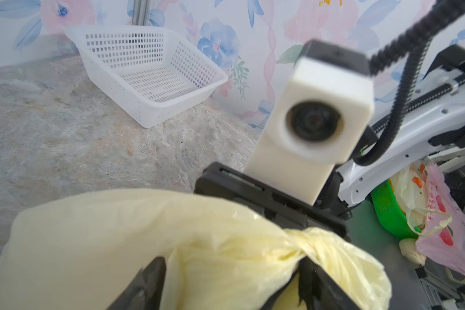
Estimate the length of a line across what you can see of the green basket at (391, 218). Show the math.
Actual size ≈ 8.9 cm
Edges: (378, 221), (400, 209)
Apparent size = √((400 − 378)² + (221 − 209)²) = 25 px
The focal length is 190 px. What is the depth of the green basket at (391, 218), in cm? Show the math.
Depth = focal length × actual size ÷ apparent size = 190 × 8.9 ÷ 25 = 67.6 cm
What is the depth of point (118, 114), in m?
0.456
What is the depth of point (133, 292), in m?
0.069
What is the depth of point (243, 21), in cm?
60.3
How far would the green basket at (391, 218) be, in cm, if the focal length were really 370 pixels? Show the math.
Depth = focal length × actual size ÷ apparent size = 370 × 8.9 ÷ 25 = 131.7 cm
